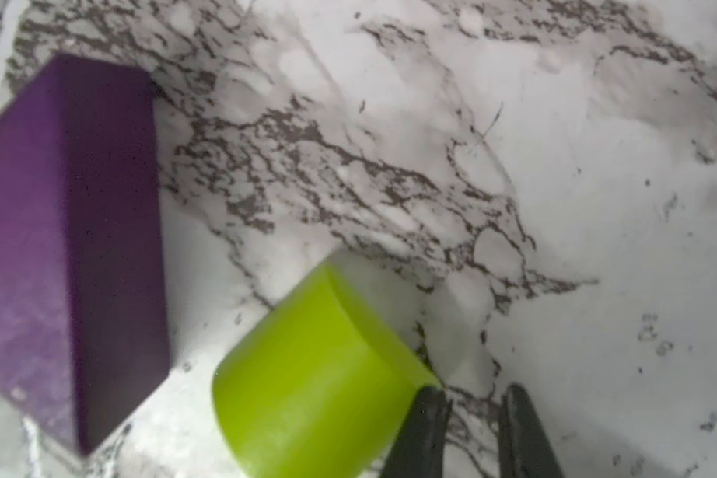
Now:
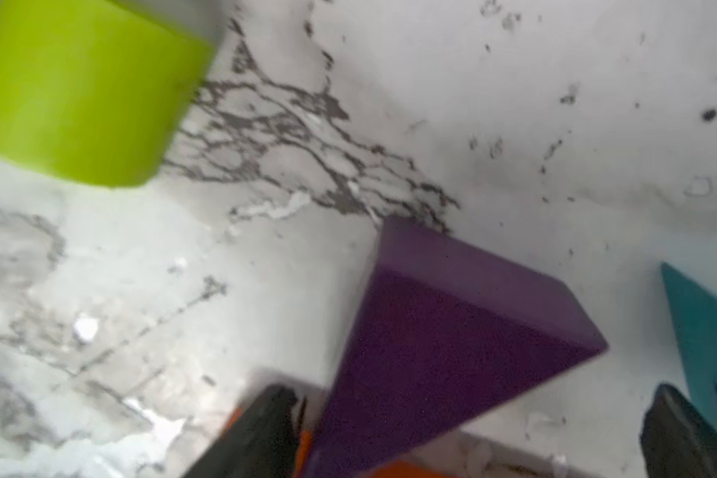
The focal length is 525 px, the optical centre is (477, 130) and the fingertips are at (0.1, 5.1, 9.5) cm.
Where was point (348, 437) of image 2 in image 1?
out of view
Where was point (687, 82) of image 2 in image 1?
out of view
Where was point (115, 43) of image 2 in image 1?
[355, 380]
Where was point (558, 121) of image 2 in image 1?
[696, 446]
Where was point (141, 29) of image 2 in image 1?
[378, 370]
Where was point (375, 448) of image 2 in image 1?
out of view
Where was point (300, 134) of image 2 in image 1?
[461, 434]
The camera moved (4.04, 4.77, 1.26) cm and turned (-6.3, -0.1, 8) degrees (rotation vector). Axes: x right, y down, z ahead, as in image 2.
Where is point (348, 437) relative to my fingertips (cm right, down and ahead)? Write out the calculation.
Same point in image 1: out of view, so can't triangulate
Estimated depth ≈ 8.9 cm
Right of the camera ≈ -2.2 cm
Down from the camera ≈ 4.9 cm
From the fingertips = (right, down, depth) − fingertips = (-2.2, 4.9, 8.9) − (0.1, 5.1, 9.5) = (-2.3, -0.2, -0.6) cm
If I closed now, would that point be between the fingertips? maybe
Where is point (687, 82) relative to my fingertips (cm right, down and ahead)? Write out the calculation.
Same point in image 1: out of view, so can't triangulate
Estimated depth ≈ 11.5 cm
Right of the camera = (x − centre x) × depth ÷ focal length = (687 − 477) × 11.5 ÷ 525 = 4.6 cm
Down from the camera = (y − centre y) × depth ÷ focal length = (82 − 130) × 11.5 ÷ 525 = -1.1 cm
From the fingertips = (right, down, depth) − fingertips = (4.6, -1.1, 11.5) − (0.1, 5.1, 9.5) = (4.5, -6.2, 2.0) cm
If I closed now, would that point be between the fingertips? no
